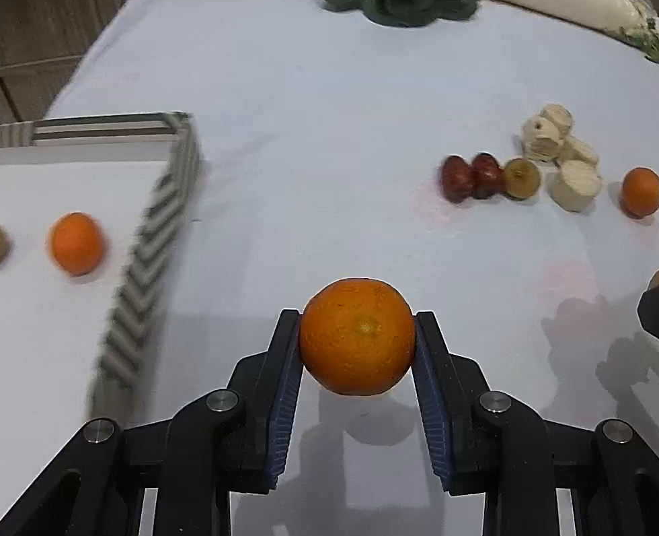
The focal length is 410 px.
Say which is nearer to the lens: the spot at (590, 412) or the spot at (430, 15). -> spot at (590, 412)
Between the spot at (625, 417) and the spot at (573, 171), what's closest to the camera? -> spot at (625, 417)
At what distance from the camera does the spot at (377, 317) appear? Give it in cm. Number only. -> 10.6
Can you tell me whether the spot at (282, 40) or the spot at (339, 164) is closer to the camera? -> spot at (339, 164)
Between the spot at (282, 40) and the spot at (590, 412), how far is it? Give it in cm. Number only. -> 35.7
